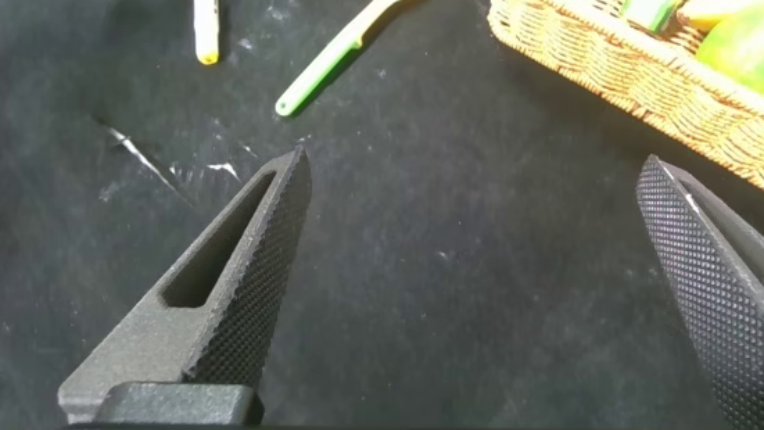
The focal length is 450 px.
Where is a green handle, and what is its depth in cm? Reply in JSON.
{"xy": [350, 39], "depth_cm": 33.0}
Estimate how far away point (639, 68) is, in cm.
24.8
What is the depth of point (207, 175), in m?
0.326
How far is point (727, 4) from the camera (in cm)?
25.5
